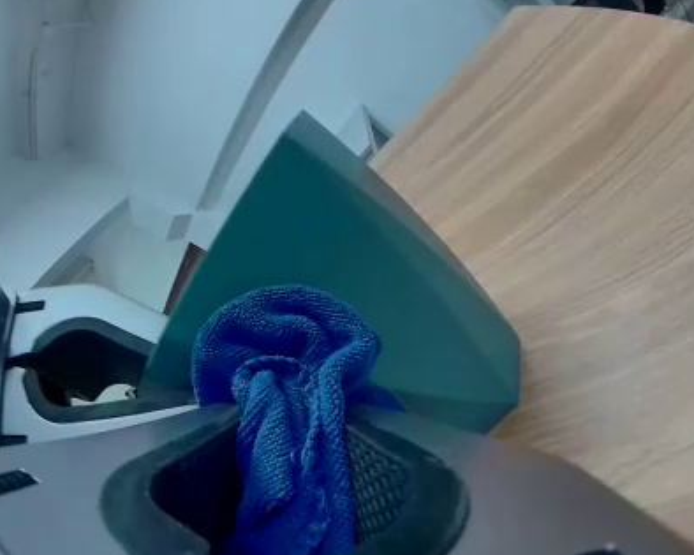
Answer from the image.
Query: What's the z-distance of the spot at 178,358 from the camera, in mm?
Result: Approx. 92 mm
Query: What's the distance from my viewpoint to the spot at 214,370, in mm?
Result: Approx. 91 mm
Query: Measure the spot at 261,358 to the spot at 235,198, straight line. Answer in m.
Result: Approx. 2.701 m
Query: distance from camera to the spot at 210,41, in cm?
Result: Approx. 135.1 cm
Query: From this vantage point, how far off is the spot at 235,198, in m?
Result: Approx. 2.431 m
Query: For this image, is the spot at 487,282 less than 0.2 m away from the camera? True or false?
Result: False
